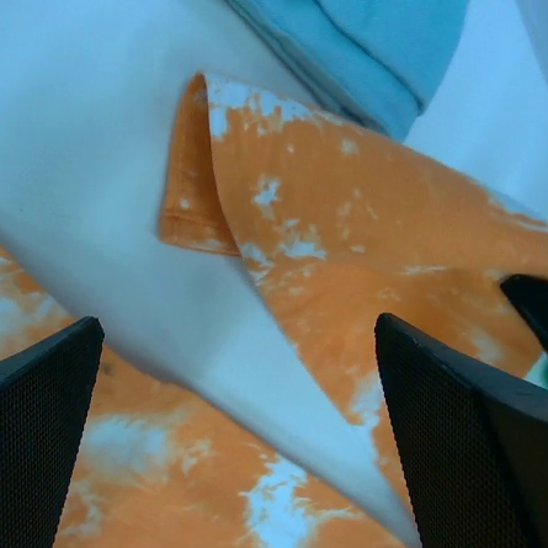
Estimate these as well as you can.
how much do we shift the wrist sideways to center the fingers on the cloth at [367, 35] 0.082m to the right
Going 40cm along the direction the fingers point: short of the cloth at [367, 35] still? no
